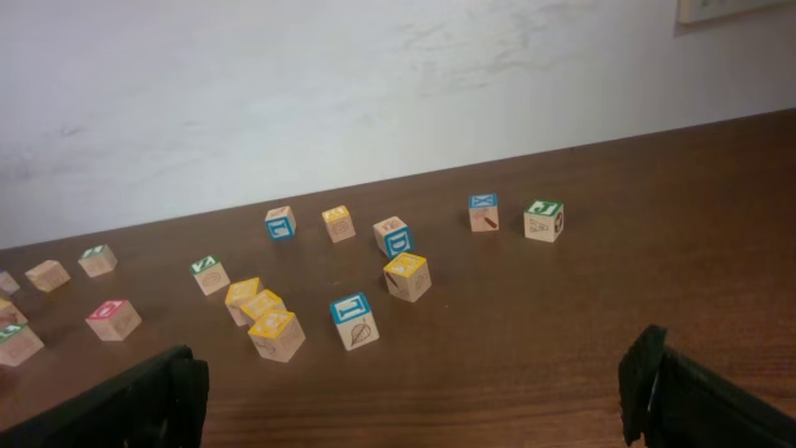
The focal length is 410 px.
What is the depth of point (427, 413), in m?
0.27
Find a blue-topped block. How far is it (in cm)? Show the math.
Position in the image: (353, 320)
Edge pixels: (345, 298), (364, 344)
Size in pixels = √((364 − 345)² + (344 − 298)²) = 50 px
Actual size ≈ 4.1 cm
Distance from the camera = focal length × actual size / size in pixels = 410 × 4.1 / 50 = 33.6 cm
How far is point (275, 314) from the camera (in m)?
0.35
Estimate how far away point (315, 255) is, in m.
0.48
